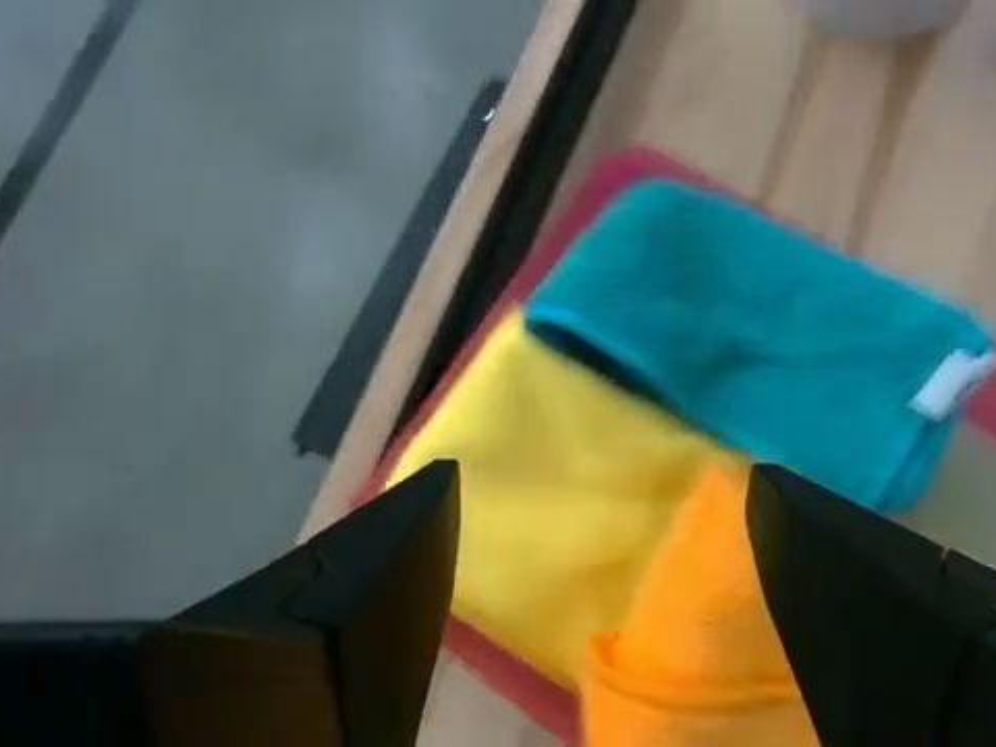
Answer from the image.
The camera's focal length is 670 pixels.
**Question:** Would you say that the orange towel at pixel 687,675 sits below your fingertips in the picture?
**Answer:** Yes.

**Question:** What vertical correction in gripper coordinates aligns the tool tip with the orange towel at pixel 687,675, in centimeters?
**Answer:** Move the gripper 9.6 cm down.

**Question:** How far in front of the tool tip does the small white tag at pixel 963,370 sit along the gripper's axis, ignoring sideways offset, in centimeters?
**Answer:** 10.0 cm more.

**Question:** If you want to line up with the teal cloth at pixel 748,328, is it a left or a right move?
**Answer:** My answer: right.

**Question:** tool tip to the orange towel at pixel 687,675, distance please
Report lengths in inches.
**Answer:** roughly 4.7 in

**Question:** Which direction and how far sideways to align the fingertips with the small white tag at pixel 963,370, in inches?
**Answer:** Just about 4.5 in right.

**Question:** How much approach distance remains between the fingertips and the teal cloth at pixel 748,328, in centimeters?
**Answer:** 12.6 cm more.

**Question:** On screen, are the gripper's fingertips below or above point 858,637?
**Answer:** In the picture, the gripper's fingertips are above point 858,637.

